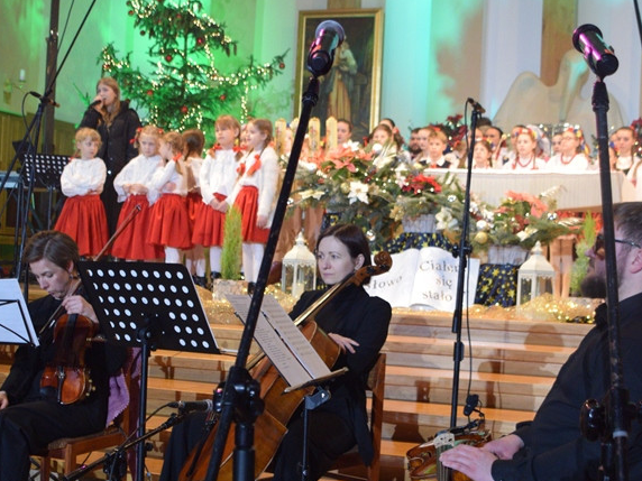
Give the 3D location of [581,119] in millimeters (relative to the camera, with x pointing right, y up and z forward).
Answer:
(3549, 1649, 13270)

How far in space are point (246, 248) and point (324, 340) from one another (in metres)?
5.06

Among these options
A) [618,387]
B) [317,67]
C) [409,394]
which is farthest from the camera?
[409,394]

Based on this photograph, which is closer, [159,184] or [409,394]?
[409,394]

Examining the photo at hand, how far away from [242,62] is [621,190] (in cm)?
772

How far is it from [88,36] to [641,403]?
45.6 feet

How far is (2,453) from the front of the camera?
4.19 metres

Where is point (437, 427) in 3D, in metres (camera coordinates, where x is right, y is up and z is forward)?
(0.66, -1.06, 5.50)

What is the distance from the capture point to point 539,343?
6766 millimetres

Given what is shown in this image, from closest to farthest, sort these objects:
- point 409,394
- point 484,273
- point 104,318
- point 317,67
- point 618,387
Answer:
point 618,387
point 317,67
point 104,318
point 409,394
point 484,273

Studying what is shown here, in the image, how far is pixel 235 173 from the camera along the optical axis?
878 cm

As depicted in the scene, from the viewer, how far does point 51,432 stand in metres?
4.33

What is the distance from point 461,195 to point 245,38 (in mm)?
7888

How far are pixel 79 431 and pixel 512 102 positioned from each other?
34.5 feet

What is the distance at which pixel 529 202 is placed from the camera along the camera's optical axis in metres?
8.13

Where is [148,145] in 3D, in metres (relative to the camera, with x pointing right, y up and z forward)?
(-1.57, 0.87, 9.10)

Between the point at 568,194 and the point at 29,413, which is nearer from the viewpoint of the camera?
the point at 29,413

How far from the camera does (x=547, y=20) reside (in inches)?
547

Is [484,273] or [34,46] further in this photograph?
[34,46]

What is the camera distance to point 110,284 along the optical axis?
3.54m

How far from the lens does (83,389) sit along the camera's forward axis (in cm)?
446

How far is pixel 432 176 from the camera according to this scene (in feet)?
28.1

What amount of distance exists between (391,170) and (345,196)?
437 millimetres
